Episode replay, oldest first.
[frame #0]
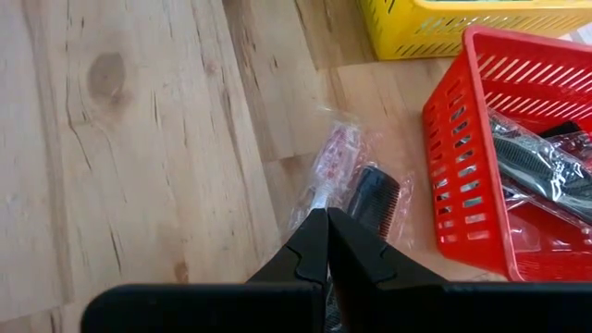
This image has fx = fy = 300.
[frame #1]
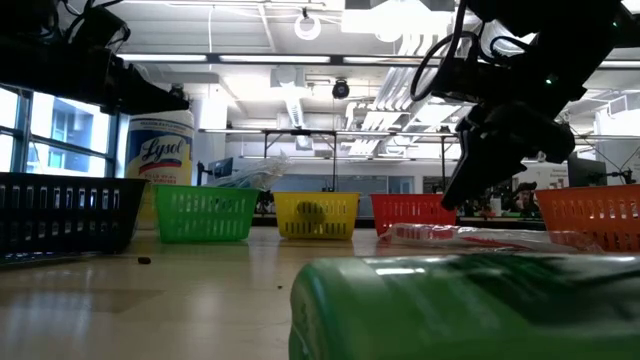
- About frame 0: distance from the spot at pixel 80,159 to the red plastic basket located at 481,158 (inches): 7.0
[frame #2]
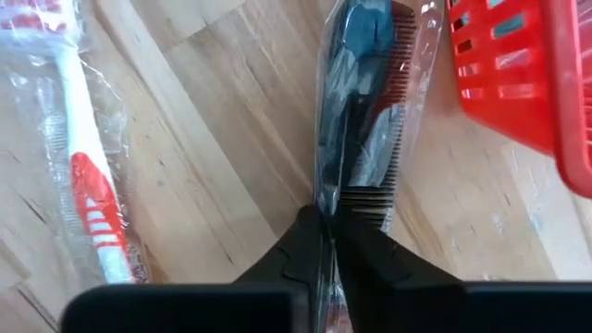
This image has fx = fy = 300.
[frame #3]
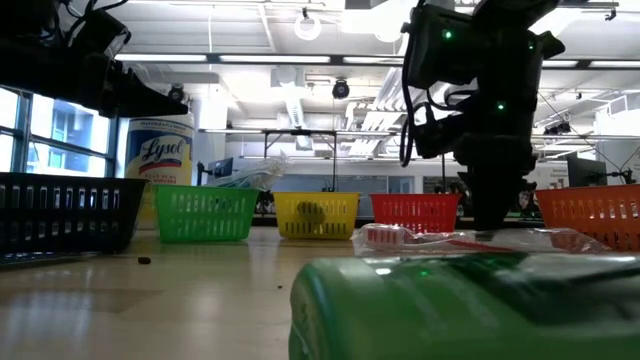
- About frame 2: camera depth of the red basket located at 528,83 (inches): 2.6
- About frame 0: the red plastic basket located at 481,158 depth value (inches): 4.9
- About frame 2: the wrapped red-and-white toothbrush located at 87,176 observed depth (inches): 3.7
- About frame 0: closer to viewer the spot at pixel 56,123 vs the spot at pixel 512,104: spot at pixel 56,123
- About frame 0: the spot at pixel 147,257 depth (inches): 5.2
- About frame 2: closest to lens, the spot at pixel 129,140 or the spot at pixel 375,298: spot at pixel 375,298
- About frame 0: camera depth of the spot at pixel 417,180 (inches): 6.8
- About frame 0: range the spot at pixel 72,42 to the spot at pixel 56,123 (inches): 1.8
